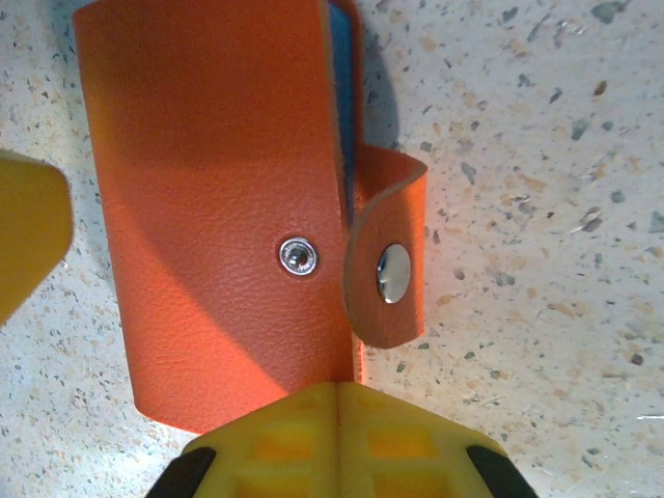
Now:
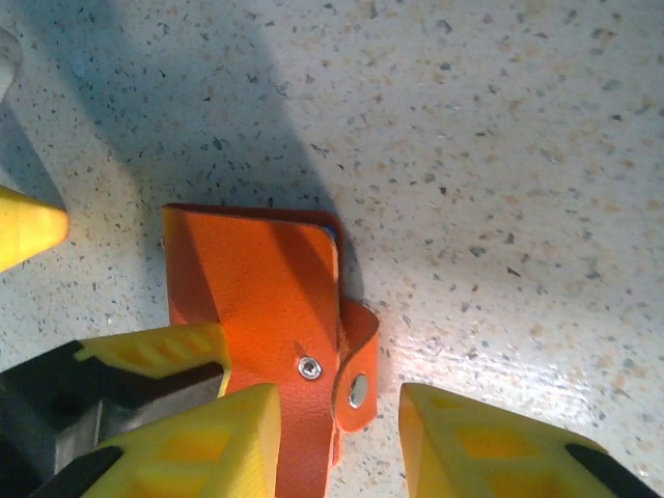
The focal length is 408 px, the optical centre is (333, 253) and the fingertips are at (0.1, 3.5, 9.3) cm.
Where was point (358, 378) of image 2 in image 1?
[391, 250]
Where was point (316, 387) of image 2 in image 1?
[313, 286]
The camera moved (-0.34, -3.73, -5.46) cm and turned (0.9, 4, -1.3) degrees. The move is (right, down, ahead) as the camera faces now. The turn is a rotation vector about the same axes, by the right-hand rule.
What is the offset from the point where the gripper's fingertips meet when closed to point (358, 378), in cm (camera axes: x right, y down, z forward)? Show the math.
In image 1: (391, 250)
Lens distortion: small
Without the rotation = (391, 250) rotated by (-0.9, -4, 1.3) degrees = (362, 257)
Parallax in y = 257 - 378 = -121 px
Pixels from centre = 257 - 253 = 4 px
Depth = (focal length · move down - pixels from centre · move ahead) / parallax = (408 · (-3.73) - 4 · (-5.46)) / (-121) = (-1521.84 - (-21.84)) / (-121) = -1500 / (-121) = 12.4 cm
Right of the camera = (x - centre x) · depth / focal length = (358 - 333) · 12.4 / 408 = 0.8 cm
Down from the camera = (y - centre y) · depth / focal length = (378 - 253) · 12.4 / 408 = 3.8 cm
Offset = (right, down, depth) - fingertips = (0.8, 3.8, 12.4) - (0.1, 3.5, 9.3) = (0.7, 0.3, 3.1) cm
Is that point where the fingertips would close? no
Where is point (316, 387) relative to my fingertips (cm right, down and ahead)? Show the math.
In image 1: (313, 286)
Lens distortion: small
Without the rotation = (313, 286) rotated by (-0.9, -4, 1.3) degrees = (283, 292)
Parallax in y = 292 - 387 = -95 px
Pixels from centre = 292 - 253 = 39 px
Depth = (focal length · move down - pixels from centre · move ahead) / parallax = (408 · (-3.73) - 39 · (-5.46)) / (-95) = (-1521.84 - (-212.94)) / (-95) = -1308.9 / (-95) = 13.8 cm
Right of the camera = (x - centre x) · depth / focal length = (316 - 333) · 13.8 / 408 = -0.6 cm
Down from the camera = (y - centre y) · depth / focal length = (387 - 253) · 13.8 / 408 = 4.5 cm
Offset = (right, down, depth) - fingertips = (-0.6, 4.5, 13.8) - (0.1, 3.5, 9.3) = (-0.7, 1.0, 4.5) cm
Is that point where the fingertips would close? no
